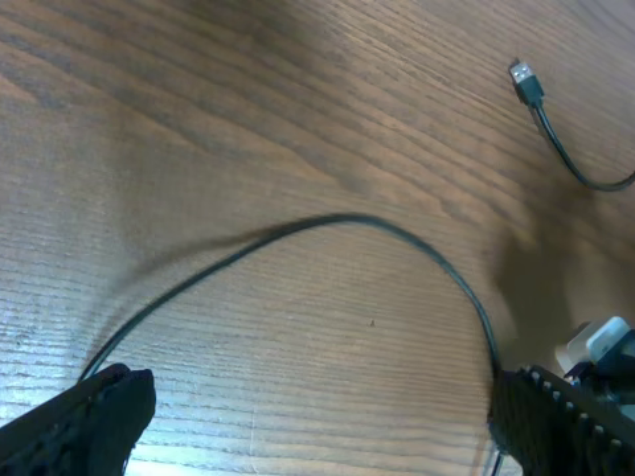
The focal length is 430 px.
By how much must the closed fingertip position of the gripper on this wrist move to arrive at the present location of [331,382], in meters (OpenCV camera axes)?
(0.008, 0.057, 0.173)

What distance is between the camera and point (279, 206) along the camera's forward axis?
252mm

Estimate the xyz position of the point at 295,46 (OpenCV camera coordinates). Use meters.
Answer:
(-0.013, -0.112, 0.252)

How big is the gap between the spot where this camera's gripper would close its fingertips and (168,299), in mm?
156

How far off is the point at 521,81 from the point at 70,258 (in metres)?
0.315

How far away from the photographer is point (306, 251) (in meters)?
0.259

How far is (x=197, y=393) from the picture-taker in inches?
9.31

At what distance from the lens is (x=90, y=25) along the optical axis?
0.691ft

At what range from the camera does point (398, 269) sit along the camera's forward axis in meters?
0.286

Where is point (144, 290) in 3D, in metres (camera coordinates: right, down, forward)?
(-0.089, 0.027, 0.224)

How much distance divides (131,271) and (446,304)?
0.674ft

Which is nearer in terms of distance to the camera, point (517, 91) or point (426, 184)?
point (426, 184)

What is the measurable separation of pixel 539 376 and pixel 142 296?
0.194 m

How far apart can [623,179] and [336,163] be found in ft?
0.944

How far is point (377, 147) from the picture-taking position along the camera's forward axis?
0.276 metres

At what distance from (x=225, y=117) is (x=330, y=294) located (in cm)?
12.0

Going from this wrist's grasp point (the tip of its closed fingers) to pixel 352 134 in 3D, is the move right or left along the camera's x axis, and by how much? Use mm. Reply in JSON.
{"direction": "right", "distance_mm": 21}

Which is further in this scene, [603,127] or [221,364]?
[603,127]

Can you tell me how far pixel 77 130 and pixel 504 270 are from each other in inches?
11.54

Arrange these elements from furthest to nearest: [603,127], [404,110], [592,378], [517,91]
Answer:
[603,127] > [517,91] > [404,110] > [592,378]

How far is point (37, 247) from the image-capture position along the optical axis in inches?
8.07

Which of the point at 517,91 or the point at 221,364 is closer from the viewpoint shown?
the point at 221,364

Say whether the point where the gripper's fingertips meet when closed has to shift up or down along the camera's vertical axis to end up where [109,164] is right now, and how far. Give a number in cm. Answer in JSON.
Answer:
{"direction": "up", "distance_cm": 7.1}

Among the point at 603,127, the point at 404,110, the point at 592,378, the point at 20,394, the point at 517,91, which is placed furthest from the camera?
the point at 603,127

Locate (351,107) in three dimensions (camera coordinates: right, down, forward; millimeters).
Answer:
(21, -81, 268)

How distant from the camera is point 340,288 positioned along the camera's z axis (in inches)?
10.59

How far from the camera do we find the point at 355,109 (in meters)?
0.269
